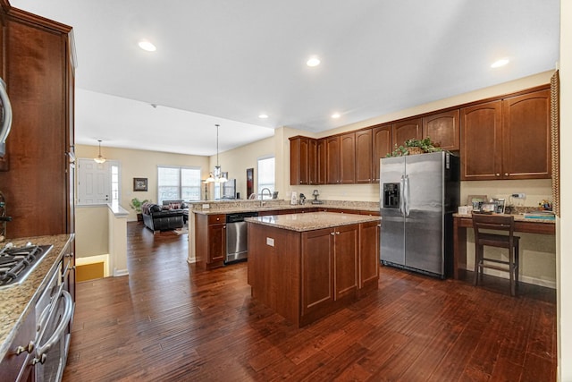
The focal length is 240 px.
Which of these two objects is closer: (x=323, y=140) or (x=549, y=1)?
(x=549, y=1)

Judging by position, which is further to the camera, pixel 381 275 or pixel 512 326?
pixel 381 275

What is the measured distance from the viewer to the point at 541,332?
2.03m

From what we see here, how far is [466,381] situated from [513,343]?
0.73m

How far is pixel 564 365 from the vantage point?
0.98 metres

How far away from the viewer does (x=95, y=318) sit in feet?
7.33

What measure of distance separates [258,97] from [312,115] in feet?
4.34

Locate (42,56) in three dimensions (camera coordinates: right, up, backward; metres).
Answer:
(-1.72, 0.95, -1.70)

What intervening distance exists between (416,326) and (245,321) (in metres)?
1.54

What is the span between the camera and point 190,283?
3.14 m

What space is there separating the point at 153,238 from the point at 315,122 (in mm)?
4846

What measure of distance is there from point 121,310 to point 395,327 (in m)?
2.62

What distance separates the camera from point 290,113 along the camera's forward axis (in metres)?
4.47

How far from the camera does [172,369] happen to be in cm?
162

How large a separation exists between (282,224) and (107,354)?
64.1 inches

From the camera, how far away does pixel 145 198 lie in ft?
30.6

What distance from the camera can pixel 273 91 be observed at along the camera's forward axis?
350 cm

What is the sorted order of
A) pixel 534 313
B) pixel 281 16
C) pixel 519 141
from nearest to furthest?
pixel 281 16 < pixel 534 313 < pixel 519 141

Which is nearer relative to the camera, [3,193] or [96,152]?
[3,193]

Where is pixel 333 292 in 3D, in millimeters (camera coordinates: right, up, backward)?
(476, -1014, -2395)

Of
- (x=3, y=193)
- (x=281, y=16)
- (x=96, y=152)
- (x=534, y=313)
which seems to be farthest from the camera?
(x=96, y=152)

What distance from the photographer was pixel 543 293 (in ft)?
9.14

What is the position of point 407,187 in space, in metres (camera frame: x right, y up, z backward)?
(1.81, 0.05, -3.56)
